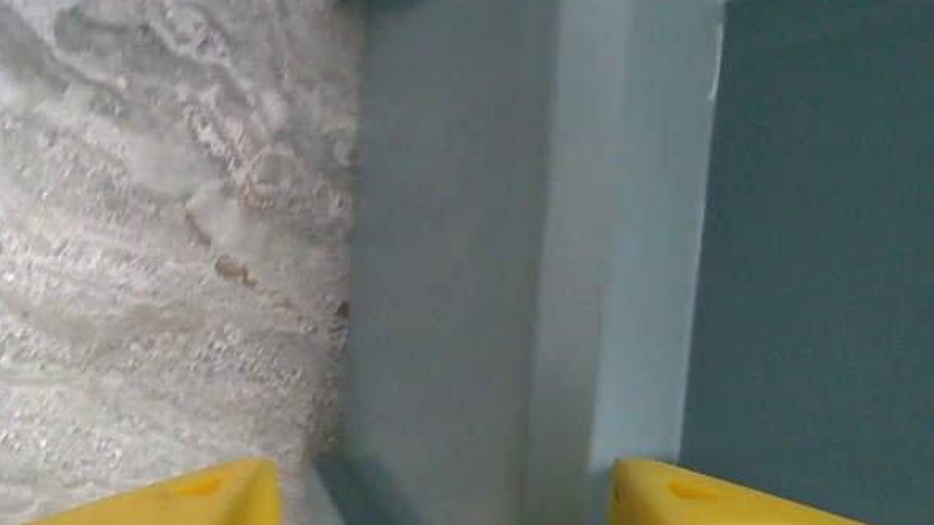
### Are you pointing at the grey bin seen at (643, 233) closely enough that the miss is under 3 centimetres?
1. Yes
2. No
2

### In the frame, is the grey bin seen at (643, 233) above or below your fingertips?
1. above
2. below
1

